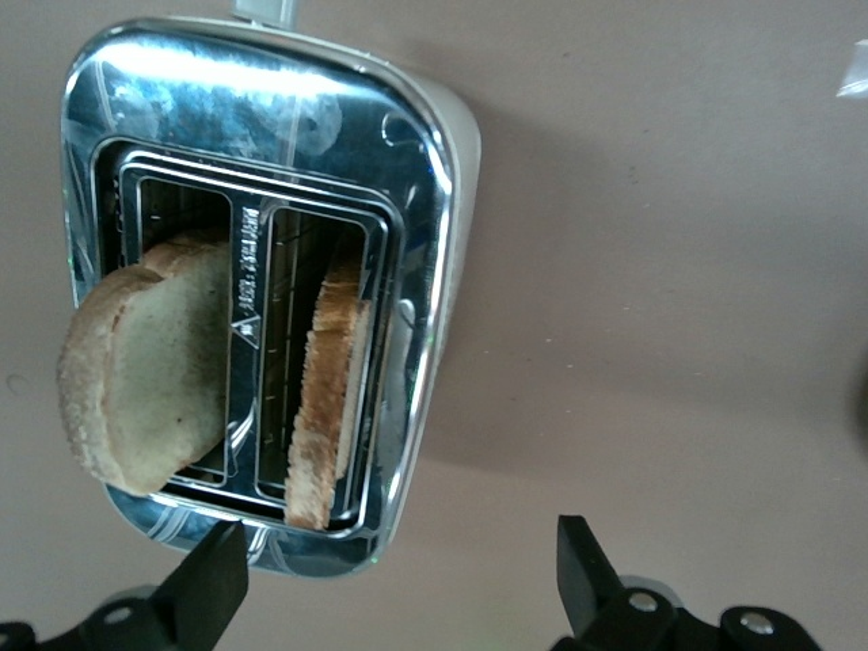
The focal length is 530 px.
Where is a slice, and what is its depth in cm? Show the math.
Pixel: (143, 358)
Endpoints: (140, 494), (144, 257)
Apparent span = sqrt((144 - 140)^2 + (494 - 257)^2) = 237 px
Actual span: about 9.6 cm
Depth = focal length * actual span / apparent span = 530 * 9.6 / 237 = 21.5 cm
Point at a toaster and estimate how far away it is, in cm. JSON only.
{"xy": [278, 136], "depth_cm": 17.7}
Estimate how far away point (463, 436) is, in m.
0.439
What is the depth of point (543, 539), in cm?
47.2
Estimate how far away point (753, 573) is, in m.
0.460
